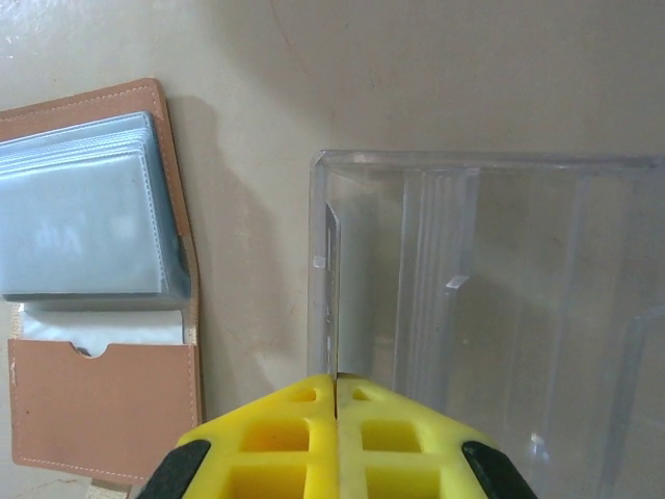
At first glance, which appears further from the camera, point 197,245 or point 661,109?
point 197,245

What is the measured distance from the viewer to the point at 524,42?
11.1 centimetres

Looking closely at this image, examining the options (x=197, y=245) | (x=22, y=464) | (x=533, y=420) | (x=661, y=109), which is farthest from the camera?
(x=22, y=464)

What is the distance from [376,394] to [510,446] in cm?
8.2

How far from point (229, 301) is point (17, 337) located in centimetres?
11.1

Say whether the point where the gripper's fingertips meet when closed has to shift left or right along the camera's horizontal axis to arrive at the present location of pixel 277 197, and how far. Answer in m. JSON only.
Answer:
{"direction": "left", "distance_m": 0.020}

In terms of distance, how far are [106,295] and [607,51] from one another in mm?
186

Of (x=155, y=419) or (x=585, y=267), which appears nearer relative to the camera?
(x=585, y=267)

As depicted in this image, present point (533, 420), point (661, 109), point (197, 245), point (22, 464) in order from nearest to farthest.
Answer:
point (661, 109)
point (533, 420)
point (197, 245)
point (22, 464)

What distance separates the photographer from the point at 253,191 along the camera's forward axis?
0.479 ft

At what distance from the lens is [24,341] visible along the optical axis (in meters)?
0.184

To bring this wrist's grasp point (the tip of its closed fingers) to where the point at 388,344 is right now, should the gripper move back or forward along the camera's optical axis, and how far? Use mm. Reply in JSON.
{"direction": "forward", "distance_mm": 43}

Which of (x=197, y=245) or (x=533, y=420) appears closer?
(x=533, y=420)

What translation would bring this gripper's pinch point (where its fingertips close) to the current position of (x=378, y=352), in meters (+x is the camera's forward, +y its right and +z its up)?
(0.045, 0.015, -0.001)

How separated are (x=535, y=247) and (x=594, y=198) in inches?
0.80

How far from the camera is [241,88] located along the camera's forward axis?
140mm

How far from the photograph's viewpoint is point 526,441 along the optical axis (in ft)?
0.430

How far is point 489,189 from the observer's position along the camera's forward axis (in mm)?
121

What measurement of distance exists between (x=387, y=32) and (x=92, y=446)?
203 millimetres

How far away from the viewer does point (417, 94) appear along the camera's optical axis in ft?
0.401

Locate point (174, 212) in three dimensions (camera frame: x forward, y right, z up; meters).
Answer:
(0.155, -0.060, 0.014)

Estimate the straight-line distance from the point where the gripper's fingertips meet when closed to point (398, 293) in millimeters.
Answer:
48

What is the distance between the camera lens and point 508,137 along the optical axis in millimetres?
117

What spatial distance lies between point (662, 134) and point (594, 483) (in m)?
0.106

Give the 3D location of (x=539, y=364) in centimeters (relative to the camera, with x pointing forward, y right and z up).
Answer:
(12.6, 6.5, -3.6)

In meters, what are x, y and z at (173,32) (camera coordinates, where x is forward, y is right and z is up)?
(0.144, -0.056, 0.077)

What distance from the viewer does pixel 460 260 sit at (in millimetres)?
125
